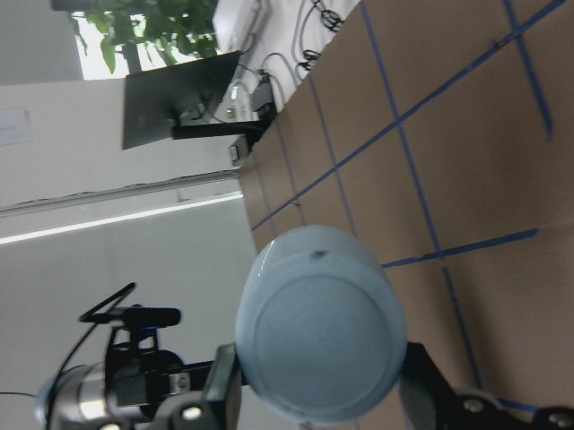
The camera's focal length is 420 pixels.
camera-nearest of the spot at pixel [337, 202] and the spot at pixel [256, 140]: the spot at pixel [337, 202]
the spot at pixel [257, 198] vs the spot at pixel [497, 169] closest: the spot at pixel [497, 169]
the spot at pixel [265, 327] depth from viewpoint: 14.9 centimeters
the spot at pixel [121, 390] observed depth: 40.7 centimeters
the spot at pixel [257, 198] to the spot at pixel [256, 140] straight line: 17.5 centimeters
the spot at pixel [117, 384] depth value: 41.4 centimeters
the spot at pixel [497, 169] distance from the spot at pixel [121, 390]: 51.1 centimeters
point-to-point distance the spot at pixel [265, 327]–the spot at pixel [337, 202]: 75.4 centimeters
